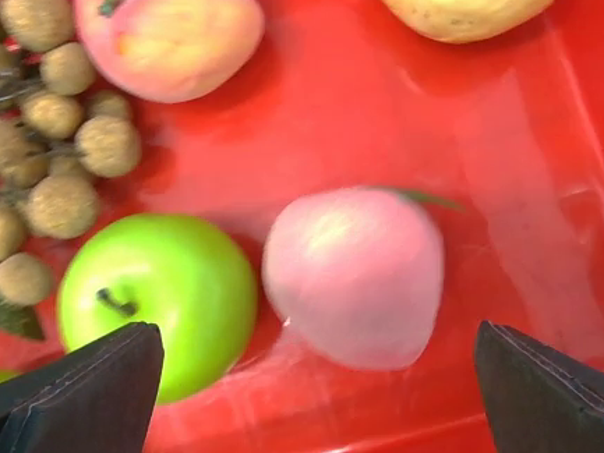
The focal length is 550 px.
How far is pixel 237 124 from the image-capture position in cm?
27.6

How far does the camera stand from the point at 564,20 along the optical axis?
0.249 m

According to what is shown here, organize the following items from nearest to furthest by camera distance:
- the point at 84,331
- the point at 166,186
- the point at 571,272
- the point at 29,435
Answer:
1. the point at 29,435
2. the point at 84,331
3. the point at 571,272
4. the point at 166,186

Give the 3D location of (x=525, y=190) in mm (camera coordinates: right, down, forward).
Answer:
(104, -17, 254)

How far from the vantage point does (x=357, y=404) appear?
0.255m

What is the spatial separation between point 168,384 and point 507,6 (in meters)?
0.200

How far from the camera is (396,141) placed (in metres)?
0.265

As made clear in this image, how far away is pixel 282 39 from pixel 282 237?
4.48 inches

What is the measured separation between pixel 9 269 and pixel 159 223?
7.9 cm

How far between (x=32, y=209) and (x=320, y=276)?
13.2 centimetres

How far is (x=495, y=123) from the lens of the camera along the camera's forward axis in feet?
0.849

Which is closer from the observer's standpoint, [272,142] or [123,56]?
[123,56]

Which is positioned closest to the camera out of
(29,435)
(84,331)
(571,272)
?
(29,435)

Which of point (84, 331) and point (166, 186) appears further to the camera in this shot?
point (166, 186)

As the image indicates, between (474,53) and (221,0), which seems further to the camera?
(474,53)

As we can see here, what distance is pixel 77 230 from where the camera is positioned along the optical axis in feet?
0.816

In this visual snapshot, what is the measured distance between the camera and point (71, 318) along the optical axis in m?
0.213

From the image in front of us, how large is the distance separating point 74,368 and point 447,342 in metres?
0.187

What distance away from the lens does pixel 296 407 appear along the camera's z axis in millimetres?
259

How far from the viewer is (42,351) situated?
277 millimetres

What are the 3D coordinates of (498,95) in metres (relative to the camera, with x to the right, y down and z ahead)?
(0.093, -0.062, 0.260)

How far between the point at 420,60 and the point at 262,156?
89 mm

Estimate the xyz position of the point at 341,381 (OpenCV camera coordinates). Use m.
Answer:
(0.019, 0.074, 0.257)
